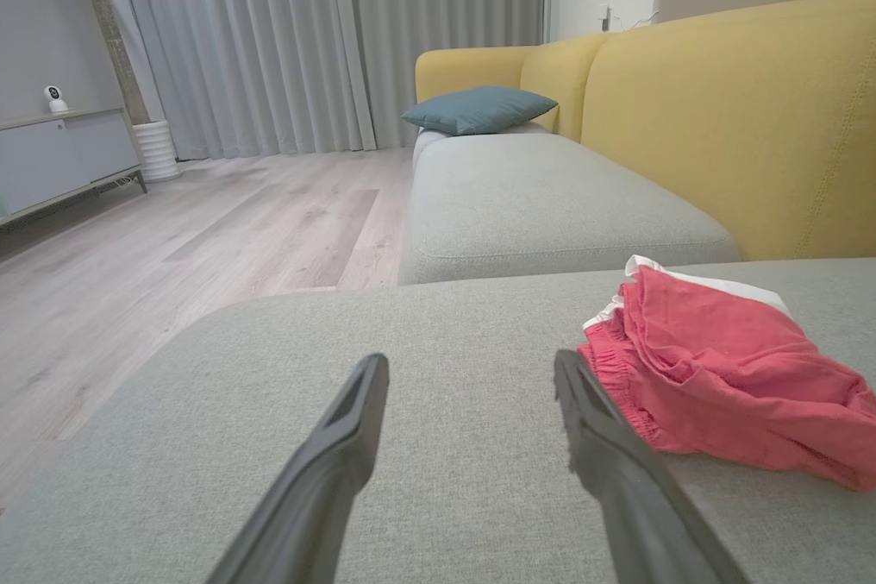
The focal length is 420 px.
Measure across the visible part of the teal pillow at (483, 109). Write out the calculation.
True size ~ 65.2 cm
Edge pixels: (402, 116), (556, 104)
Apparent size = sqrt((556 - 402)**2 + (116 - 104)**2) = 154 px
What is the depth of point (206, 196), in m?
2.401
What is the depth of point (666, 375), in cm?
22.0
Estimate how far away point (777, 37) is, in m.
0.633
